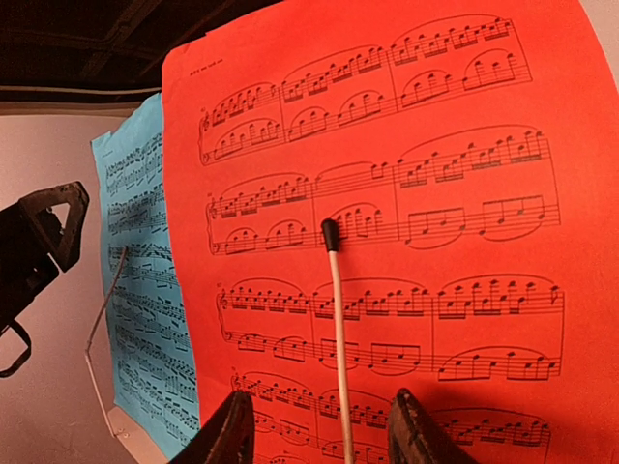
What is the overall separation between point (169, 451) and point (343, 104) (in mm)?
275

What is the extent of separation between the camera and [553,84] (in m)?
0.077

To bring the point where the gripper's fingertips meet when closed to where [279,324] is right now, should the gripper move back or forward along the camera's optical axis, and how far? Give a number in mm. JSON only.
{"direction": "forward", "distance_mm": 51}

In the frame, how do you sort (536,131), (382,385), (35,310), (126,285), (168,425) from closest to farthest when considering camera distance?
(536,131), (382,385), (168,425), (126,285), (35,310)

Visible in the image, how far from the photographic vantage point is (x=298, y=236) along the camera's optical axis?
0.444ft

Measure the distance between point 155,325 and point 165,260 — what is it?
5.8 cm

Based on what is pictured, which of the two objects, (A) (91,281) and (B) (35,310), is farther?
(A) (91,281)

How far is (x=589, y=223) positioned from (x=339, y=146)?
93 mm

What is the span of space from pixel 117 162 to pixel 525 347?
0.326 m

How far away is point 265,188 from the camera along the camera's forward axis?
0.144 meters

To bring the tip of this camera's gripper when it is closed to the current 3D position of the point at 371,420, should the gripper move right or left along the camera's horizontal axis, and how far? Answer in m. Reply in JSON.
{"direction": "right", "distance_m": 0.021}

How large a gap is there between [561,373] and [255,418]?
0.144 meters

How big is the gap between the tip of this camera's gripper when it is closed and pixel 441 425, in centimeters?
4.6

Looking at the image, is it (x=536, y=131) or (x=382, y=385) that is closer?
(x=536, y=131)

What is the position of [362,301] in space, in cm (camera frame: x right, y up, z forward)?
(1.8, -2.6, 11.9)

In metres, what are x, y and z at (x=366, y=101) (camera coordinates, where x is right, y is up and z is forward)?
(0.020, 0.049, 0.118)

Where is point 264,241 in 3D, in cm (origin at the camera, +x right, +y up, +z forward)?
(-2.2, -0.5, 14.5)

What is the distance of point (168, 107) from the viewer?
17.4cm

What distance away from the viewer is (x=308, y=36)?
12.9 cm

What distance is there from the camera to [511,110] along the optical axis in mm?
87

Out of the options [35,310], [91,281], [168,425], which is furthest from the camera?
[91,281]

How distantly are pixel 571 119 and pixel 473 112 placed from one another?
33mm

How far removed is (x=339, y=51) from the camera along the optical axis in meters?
0.122

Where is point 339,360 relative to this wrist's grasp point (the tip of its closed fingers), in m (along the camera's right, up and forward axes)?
(0.007, 0.013, 0.008)

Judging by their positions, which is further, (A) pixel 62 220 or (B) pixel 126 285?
(A) pixel 62 220

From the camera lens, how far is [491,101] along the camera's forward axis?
0.298 ft

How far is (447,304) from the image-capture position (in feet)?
0.326
